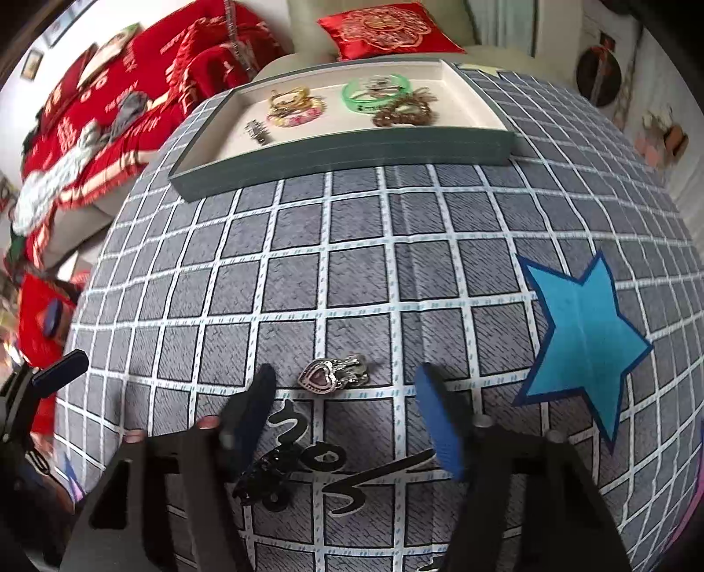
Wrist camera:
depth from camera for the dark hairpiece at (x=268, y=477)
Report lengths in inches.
about 4 in
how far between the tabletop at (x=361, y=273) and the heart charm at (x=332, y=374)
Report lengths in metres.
about 0.06 m
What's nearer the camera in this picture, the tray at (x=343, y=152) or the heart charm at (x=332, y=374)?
the heart charm
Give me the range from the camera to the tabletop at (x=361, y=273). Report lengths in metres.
about 0.15 m
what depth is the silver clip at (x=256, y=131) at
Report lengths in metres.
about 0.23 m
